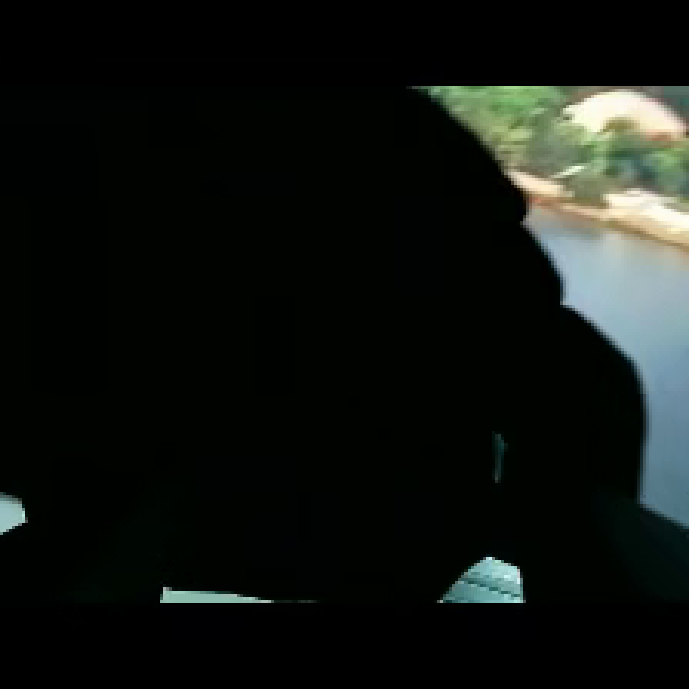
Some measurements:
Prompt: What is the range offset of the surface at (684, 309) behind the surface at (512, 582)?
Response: approximately 193 millimeters

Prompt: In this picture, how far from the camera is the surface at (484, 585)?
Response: approximately 115 millimeters

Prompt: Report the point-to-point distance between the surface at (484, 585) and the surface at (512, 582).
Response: approximately 4 millimeters

